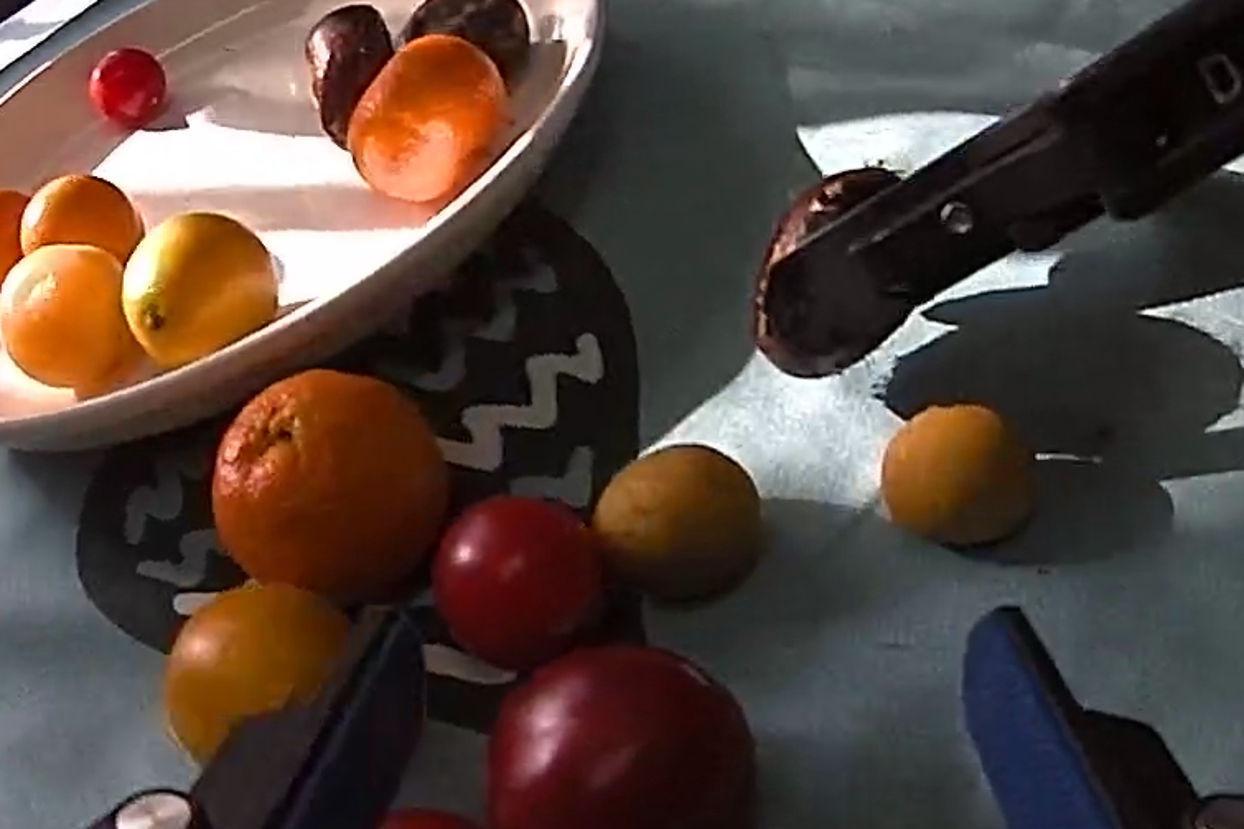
If things can only be pushed rightward in the camera's view, which of the big orange near [328, 483] or the dull yellow-brown fruit near [676, 519] should be pushed to widen the gap between them?
[1] the dull yellow-brown fruit
[2] the big orange

[1]

If the arm was aimed at the dull yellow-brown fruit near [676, 519] but stopped at the big orange near [328, 483], on which side of its target did it miss, left or right?
[1] left
[2] right

[1]

